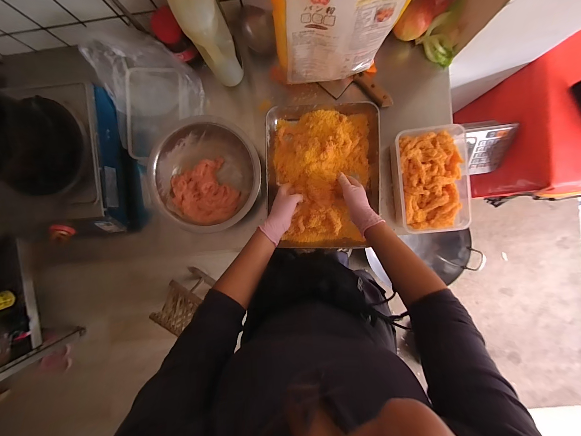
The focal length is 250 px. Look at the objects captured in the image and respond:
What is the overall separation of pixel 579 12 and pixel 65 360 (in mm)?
2622

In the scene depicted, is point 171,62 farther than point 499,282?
No

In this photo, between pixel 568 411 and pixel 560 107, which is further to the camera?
pixel 568 411

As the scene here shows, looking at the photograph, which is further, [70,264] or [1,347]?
[70,264]

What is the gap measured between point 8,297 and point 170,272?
80.4 cm

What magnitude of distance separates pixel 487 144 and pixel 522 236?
3.356 ft

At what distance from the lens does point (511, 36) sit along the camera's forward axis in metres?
0.644

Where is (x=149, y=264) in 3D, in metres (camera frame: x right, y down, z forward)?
(-1.019, 0.338, 1.828)

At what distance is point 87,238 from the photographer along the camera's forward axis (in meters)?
1.534

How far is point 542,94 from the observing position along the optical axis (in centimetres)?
68.2

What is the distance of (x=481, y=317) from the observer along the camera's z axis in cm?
145.5

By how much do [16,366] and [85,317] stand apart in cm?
43.4

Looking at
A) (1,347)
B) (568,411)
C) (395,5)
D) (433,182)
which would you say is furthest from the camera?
(568,411)

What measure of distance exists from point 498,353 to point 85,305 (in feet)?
8.276

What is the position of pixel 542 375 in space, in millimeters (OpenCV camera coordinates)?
(1452, 911, 1461)

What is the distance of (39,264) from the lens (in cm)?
139.7

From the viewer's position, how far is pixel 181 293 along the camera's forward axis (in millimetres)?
1265

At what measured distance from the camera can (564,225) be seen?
4.673 feet

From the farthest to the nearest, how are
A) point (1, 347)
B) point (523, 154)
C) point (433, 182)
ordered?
1. point (1, 347)
2. point (523, 154)
3. point (433, 182)

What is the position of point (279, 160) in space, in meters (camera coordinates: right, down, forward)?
(-0.028, -0.152, 0.669)

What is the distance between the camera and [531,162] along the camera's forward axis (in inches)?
29.14

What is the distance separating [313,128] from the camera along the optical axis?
63.7 centimetres

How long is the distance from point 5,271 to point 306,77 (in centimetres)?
167.3
